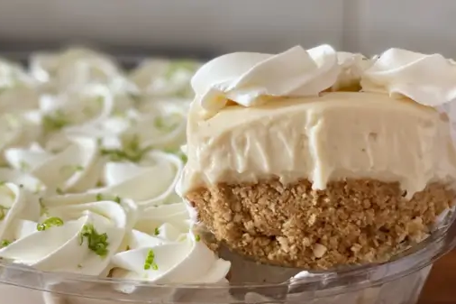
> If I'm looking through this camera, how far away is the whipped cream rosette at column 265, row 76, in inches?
Roughly 11.8in.
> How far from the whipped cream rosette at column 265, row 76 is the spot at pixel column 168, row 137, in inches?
I'd say 4.2in.
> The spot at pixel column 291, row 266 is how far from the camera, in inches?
I'd say 12.0in.
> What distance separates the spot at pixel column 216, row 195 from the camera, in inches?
Around 11.9in.
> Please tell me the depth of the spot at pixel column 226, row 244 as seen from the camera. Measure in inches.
That's 12.2in.
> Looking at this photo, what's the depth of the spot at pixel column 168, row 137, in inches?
The depth is 15.9in.
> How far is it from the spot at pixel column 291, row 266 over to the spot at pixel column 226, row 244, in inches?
Somewhere around 0.7in.
